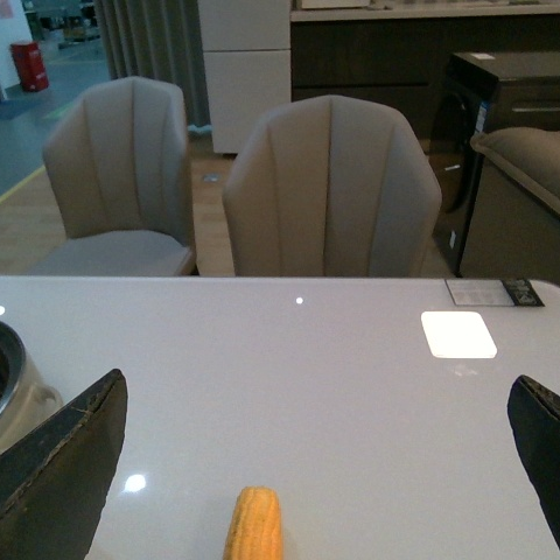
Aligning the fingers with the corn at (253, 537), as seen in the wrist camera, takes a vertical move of 283 mm down.
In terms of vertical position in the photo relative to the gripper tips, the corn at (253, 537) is further down.
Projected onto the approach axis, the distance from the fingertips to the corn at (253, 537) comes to 139 mm.
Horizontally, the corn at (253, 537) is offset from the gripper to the left.
